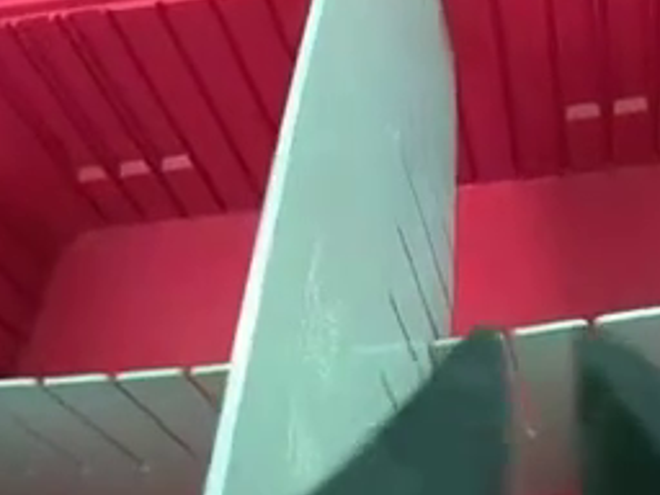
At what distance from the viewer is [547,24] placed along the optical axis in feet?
1.607

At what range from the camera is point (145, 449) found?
1.354 feet

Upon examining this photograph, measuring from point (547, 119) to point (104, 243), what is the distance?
34.2 cm

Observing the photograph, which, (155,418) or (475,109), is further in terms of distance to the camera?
(475,109)

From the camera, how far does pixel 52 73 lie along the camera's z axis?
553 millimetres

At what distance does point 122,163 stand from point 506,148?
268mm

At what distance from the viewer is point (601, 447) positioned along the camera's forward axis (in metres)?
0.086

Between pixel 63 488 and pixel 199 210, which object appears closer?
pixel 63 488

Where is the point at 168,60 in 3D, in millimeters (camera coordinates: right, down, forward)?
(-97, -116, 536)

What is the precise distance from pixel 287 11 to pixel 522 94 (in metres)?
0.158

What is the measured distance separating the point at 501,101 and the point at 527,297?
0.425ft

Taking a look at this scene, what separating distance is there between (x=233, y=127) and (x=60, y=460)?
0.243 metres

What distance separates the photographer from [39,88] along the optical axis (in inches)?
22.19

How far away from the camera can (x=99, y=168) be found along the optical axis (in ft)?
2.031

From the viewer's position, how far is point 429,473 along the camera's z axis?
6.7 centimetres

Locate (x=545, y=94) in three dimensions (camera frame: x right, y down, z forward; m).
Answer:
(0.141, -0.101, 0.533)

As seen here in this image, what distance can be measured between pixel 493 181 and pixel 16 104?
0.321 meters

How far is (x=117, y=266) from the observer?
0.646 m

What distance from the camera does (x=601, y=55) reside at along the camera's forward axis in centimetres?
50.5

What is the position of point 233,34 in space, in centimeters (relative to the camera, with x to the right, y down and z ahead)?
(-5.6, -12.9, 51.9)

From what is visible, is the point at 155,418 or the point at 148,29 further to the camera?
the point at 148,29
